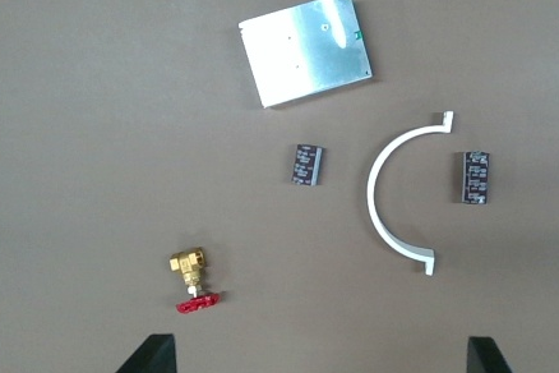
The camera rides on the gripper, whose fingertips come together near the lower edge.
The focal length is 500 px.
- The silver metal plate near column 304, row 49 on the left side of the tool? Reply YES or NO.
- YES
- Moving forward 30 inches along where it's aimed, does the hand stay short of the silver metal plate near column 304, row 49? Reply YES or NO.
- NO
